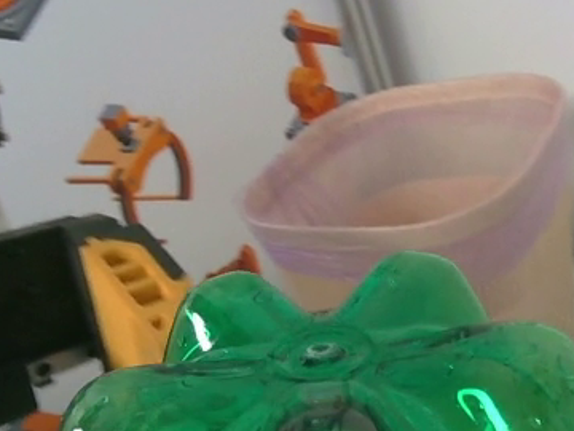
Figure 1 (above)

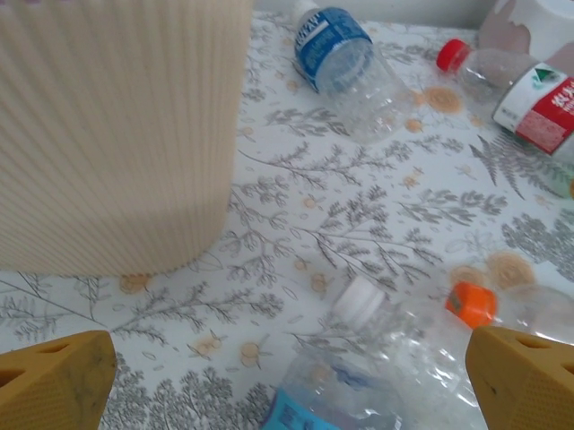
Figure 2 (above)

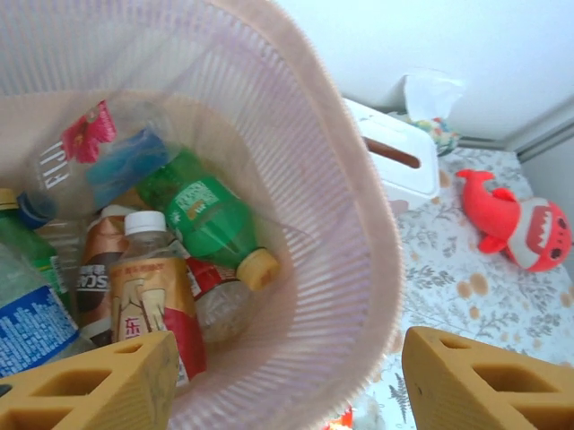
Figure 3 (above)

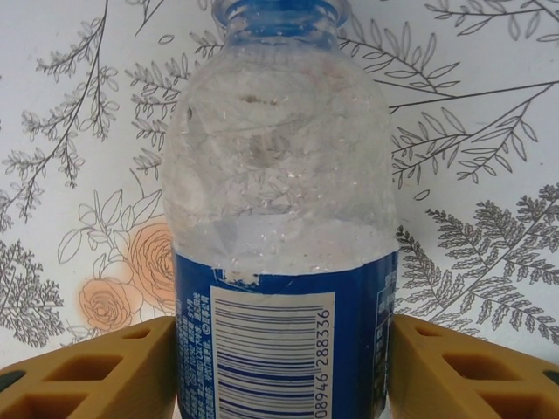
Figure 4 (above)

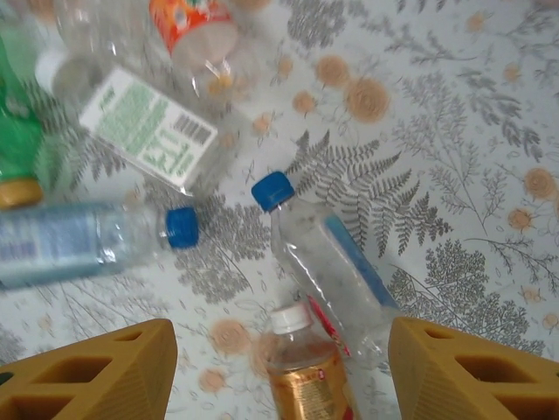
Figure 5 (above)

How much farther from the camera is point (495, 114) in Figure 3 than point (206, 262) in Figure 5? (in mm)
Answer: 447 millimetres
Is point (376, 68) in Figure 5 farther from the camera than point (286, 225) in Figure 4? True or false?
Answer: true
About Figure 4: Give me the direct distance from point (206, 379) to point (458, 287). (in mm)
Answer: 86 millimetres
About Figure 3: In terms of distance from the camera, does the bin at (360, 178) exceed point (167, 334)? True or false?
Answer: true
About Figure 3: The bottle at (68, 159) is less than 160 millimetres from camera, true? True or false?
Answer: false
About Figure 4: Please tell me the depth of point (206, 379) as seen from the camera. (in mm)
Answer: 70 millimetres
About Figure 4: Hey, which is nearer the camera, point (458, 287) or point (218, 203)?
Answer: point (218, 203)
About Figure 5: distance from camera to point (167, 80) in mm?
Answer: 302 millimetres
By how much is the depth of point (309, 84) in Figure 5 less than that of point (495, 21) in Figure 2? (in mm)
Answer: 79 millimetres
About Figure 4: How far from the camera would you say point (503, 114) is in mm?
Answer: 98 millimetres
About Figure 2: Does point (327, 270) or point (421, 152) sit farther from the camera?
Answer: point (421, 152)
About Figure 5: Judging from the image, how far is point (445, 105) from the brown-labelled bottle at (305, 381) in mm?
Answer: 264 millimetres
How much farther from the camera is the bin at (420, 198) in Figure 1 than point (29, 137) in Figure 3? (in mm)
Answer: 423 millimetres
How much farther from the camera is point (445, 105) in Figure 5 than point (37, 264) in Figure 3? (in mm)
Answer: 52 millimetres
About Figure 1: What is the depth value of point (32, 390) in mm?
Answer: 241 millimetres
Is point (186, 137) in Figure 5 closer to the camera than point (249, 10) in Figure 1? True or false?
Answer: true
